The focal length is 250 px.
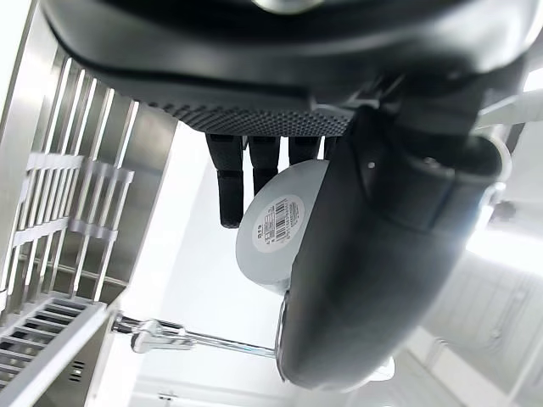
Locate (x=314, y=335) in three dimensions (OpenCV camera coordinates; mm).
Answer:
(7, 28, 59)

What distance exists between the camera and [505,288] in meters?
1.86

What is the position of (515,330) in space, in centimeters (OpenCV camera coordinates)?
(156.7, 78.0, 170.6)

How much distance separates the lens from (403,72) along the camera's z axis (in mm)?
42

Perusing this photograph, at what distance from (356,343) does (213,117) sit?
0.236ft

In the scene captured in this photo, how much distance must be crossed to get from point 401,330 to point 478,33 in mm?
53

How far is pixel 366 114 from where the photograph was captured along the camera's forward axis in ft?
0.15

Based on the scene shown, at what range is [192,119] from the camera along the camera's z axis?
0.08 metres

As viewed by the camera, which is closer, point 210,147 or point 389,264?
point 389,264

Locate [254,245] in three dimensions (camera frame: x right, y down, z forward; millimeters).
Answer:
(-13, 14, 115)

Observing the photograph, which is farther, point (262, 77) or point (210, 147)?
point (210, 147)

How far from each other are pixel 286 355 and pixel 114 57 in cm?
7.5

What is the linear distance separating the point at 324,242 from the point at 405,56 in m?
0.04

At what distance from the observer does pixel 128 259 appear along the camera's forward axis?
47.9 centimetres

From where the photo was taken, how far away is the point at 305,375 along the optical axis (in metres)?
0.07

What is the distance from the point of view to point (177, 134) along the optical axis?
0.48 meters

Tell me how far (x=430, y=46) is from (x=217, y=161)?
0.381 feet

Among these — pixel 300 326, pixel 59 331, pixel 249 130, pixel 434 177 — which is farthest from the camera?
pixel 59 331

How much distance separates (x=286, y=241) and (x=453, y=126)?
7.0 centimetres

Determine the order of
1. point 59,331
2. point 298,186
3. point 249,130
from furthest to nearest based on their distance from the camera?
point 59,331, point 298,186, point 249,130

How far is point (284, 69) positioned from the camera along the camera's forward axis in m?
0.04

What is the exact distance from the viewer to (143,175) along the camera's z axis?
0.46 m

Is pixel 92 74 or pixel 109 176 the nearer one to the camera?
pixel 92 74
